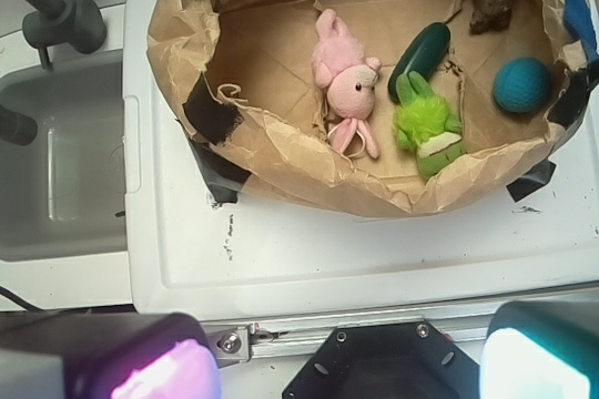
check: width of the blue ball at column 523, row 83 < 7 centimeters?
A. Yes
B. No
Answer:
A. Yes
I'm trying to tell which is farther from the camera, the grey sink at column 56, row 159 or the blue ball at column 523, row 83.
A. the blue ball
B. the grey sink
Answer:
B. the grey sink
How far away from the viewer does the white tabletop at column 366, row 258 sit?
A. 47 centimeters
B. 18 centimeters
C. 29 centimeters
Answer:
C. 29 centimeters
